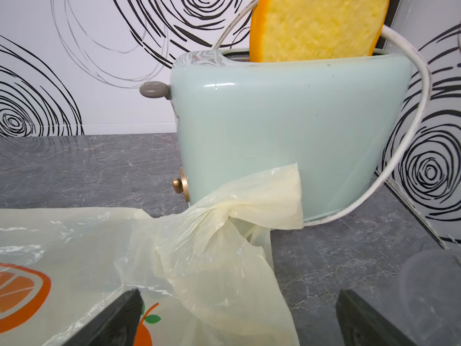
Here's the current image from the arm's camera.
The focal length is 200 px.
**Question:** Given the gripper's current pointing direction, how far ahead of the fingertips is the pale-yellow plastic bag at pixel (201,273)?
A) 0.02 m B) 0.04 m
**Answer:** B

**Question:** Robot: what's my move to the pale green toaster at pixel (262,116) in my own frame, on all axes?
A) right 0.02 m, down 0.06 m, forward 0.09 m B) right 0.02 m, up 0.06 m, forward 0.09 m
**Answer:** B

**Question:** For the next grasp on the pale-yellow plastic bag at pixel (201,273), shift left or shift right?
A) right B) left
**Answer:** B

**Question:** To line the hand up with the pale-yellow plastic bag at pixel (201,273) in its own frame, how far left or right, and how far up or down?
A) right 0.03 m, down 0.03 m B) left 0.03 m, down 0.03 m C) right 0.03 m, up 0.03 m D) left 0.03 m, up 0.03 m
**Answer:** B

